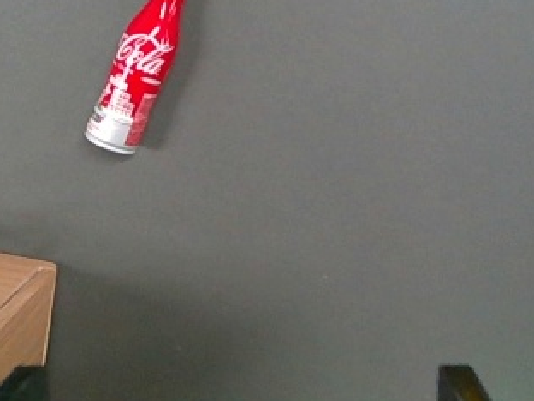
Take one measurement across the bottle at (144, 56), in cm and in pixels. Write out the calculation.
True size ≈ 5.1 cm
Edges: (119, 47), (171, 67)
Size in the image = √((171 − 119)² + (67 − 47)²) = 56 px
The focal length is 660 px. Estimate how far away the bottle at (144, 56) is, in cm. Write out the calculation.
Distance = focal length × true size / size in the image = 660 × 5.1 / 56 = 60.1 cm
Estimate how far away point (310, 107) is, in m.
0.651
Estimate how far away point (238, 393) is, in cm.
70.3
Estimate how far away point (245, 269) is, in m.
0.680
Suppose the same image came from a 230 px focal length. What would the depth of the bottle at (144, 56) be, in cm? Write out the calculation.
Distance = focal length × true size / size in the image = 230 × 5.1 / 56 = 20.9 cm
